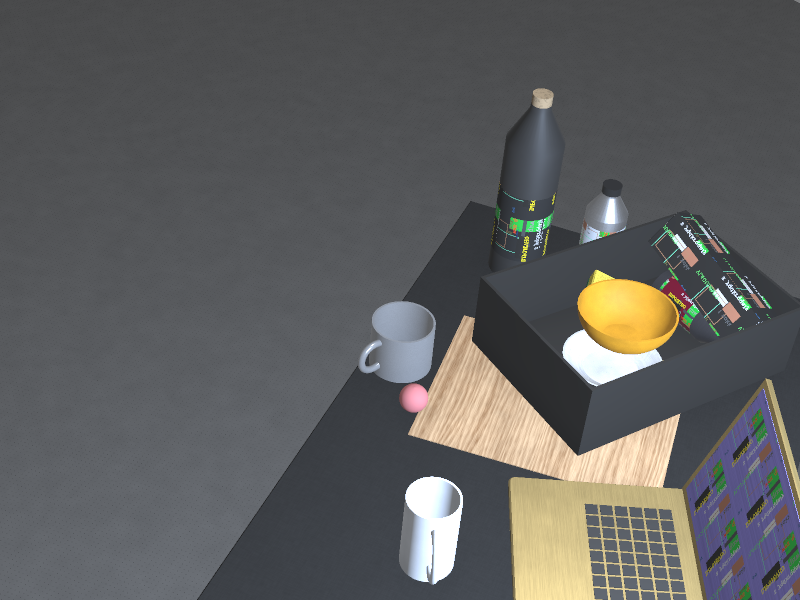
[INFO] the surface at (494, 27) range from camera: 4.56 m
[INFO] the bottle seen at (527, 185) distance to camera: 1.89 m
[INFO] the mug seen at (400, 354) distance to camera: 1.77 m
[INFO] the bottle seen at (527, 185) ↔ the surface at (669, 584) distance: 0.63 m
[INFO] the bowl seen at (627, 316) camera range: 1.82 m
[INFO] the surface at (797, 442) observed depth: 1.77 m
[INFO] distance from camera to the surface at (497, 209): 1.95 m
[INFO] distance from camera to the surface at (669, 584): 1.55 m
